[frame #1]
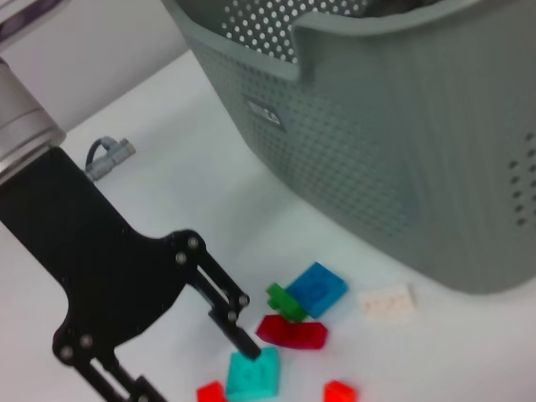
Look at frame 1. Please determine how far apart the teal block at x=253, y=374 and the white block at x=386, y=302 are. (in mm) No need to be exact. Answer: 94 millimetres
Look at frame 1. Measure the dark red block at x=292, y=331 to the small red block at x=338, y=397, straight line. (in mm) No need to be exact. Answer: 62 millimetres
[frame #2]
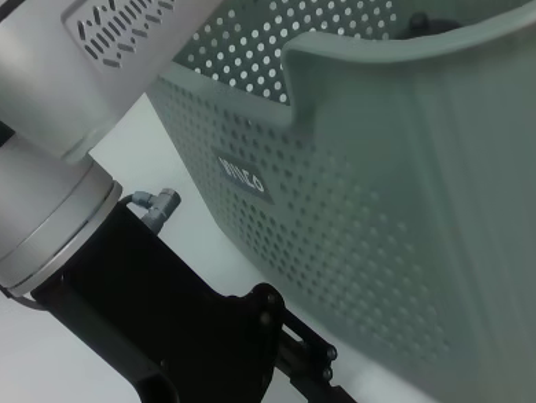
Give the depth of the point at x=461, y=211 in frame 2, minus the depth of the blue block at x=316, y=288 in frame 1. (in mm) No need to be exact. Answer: -128 millimetres
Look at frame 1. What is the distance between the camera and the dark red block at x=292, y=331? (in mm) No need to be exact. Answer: 370 millimetres
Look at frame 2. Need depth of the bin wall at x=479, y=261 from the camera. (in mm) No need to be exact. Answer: 270 millimetres
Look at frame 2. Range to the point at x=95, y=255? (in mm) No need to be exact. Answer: 278 millimetres
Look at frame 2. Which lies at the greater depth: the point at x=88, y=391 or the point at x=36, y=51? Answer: the point at x=88, y=391
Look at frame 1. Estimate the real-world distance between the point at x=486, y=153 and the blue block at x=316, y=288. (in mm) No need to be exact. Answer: 163 millimetres
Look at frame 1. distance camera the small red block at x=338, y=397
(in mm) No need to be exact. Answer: 318 millimetres
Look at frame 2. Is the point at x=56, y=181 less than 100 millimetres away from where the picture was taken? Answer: nope
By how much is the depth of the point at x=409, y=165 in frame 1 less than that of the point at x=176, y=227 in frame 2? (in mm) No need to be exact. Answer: 312 millimetres
